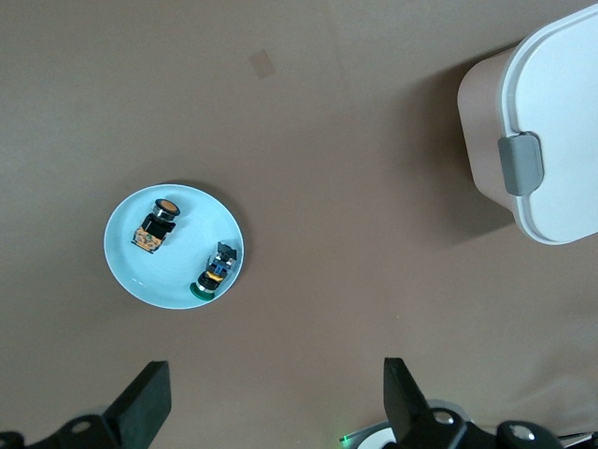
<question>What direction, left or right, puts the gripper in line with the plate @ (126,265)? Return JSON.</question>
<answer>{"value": "left"}</answer>
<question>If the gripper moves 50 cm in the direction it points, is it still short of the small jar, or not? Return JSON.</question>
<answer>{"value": false}</answer>
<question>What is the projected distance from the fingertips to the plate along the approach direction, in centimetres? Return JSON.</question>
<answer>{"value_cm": 34.7}</answer>
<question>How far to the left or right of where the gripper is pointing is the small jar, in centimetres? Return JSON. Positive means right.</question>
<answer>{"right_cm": -18.3}</answer>
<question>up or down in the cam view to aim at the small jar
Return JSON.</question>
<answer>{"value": "up"}</answer>
